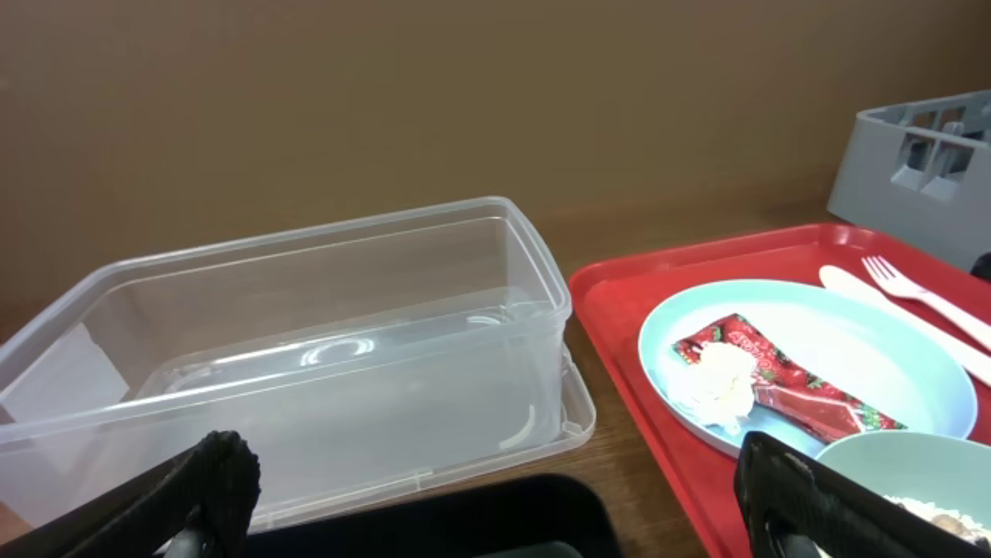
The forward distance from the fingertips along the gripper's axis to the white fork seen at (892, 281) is 11.4 inches.
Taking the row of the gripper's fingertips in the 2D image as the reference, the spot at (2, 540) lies below it.
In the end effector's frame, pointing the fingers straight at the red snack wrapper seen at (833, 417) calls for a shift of 7.5 inches to the right and 4.8 inches down.
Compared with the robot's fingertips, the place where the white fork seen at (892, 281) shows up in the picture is higher.
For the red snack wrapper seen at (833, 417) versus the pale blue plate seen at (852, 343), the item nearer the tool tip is the red snack wrapper.
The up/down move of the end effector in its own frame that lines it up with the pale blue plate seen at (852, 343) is 4.8 inches down.
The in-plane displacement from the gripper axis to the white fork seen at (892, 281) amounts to 12.5 inches to the right and 4.1 inches down.
